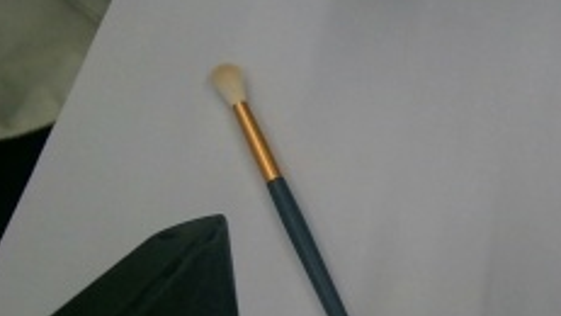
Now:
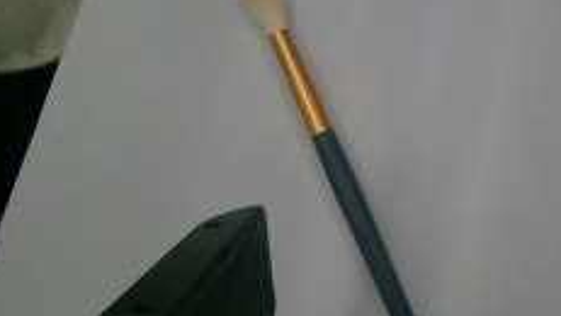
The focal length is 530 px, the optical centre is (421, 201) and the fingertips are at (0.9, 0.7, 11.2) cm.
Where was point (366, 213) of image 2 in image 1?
[311, 241]
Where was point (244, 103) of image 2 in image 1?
[209, 158]
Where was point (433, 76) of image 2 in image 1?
[364, 135]
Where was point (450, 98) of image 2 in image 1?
[378, 152]
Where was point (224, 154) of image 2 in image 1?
[192, 197]
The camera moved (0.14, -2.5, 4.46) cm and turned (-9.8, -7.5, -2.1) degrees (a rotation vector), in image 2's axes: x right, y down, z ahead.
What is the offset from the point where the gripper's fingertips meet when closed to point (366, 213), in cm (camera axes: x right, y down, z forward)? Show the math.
Same point in image 1: (311, 241)
Lens distortion: small
With the camera's turn undone = (311, 241) rotated by (9.8, 7.5, 2.1) degrees = (382, 147)
Parallax in y = 147 - 213 = -66 px
Pixels from centre = 147 - 201 = -54 px
Depth = (focal length * move down - pixels from centre * move ahead) / parallax = (530 * (-2.5) - (-54) * 4.46) / (-66) = (-1325 - (-240.84)) / (-66) = -1084.16 / (-66) = 16.4 cm
Right of the camera = (x - centre x) * depth / focal length = (366 - 421) * 16.4 / 530 = -1.7 cm
Down from the camera = (y - centre y) * depth / focal length = (213 - 201) * 16.4 / 530 = 0.4 cm
From the fingertips = (right, down, depth) - fingertips = (-1.7, 0.4, 16.4) - (0.9, 0.7, 11.2) = (-2.6, -0.3, 5.2) cm
Between the fingers? no
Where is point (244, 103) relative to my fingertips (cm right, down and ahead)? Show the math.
Same point in image 1: (209, 158)
Lens distortion: small
With the camera's turn undone = (209, 158) rotated by (9.8, 7.5, 2.1) degrees = (284, 62)
Parallax in y = 62 - 103 = -41 px
Pixels from centre = 62 - 201 = -139 px
Depth = (focal length * move down - pixels from centre * move ahead) / parallax = (530 * (-2.5) - (-139) * 4.46) / (-41) = (-1325 - (-619.94)) / (-41) = -705.06 / (-41) = 17.2 cm
Right of the camera = (x - centre x) * depth / focal length = (244 - 421) * 17.2 / 530 = -5.7 cm
Down from the camera = (y - centre y) * depth / focal length = (103 - 201) * 17.2 / 530 = -3.2 cm
From the fingertips = (right, down, depth) - fingertips = (-5.7, -3.2, 17.2) - (0.9, 0.7, 11.2) = (-6.6, -3.9, 6.0) cm
Between the fingers? no
